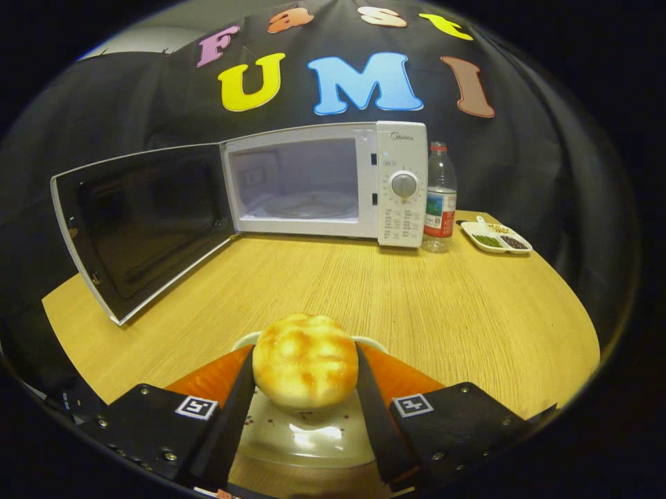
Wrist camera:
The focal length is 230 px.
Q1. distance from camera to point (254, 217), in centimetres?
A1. Point (254, 217) lies at roughly 47.2 cm from the camera.

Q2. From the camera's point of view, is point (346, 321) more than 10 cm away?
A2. yes

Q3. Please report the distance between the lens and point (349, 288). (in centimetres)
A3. The z-distance from the camera to point (349, 288) is 31.0 cm.

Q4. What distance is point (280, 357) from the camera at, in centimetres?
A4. The camera sees point (280, 357) at a depth of 10.7 cm.

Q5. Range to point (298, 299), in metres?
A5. Point (298, 299) has a depth from the camera of 0.290 m.

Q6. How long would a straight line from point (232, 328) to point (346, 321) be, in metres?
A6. The vector from point (232, 328) to point (346, 321) has a length of 0.134 m.

